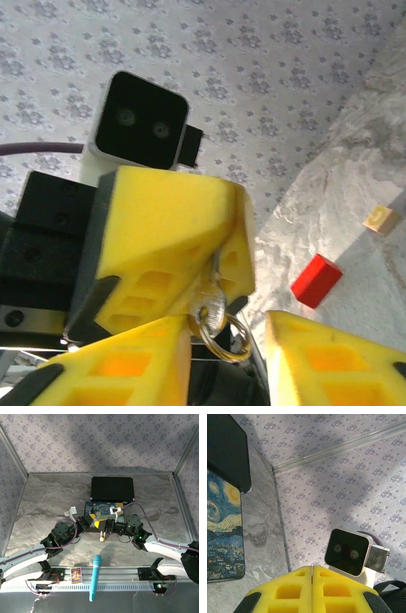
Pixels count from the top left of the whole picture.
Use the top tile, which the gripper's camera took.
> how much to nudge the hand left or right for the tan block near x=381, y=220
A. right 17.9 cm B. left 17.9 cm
A
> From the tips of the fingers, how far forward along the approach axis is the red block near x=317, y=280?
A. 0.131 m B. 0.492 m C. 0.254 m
C
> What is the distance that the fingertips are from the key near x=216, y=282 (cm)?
1.5 cm
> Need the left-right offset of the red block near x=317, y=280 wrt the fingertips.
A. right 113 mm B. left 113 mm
A
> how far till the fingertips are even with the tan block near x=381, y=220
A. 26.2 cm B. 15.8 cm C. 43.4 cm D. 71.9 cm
A
